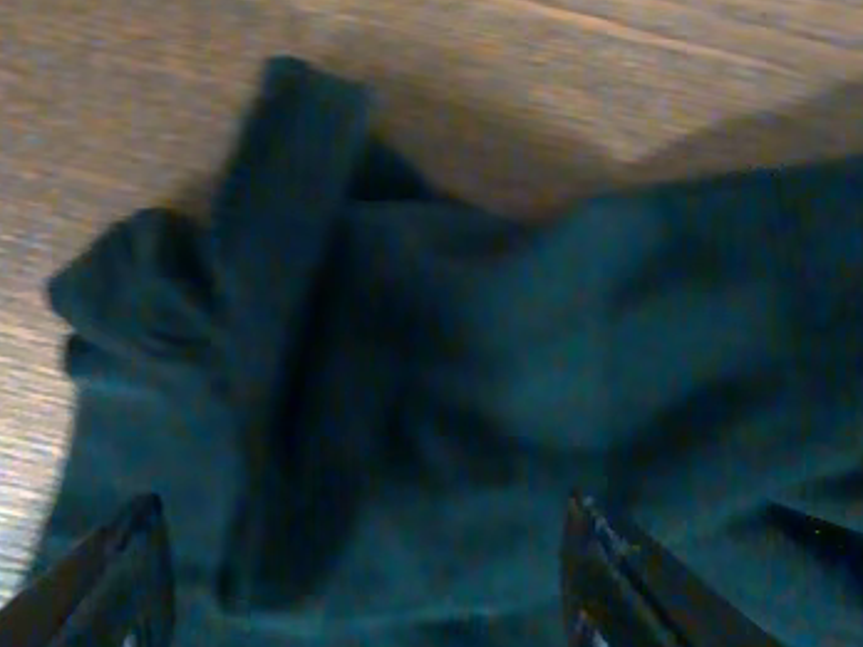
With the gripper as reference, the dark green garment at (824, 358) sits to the right.
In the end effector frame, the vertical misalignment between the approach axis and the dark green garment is 0.2 centimeters up.
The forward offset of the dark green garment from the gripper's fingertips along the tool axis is 3.4 centimeters.
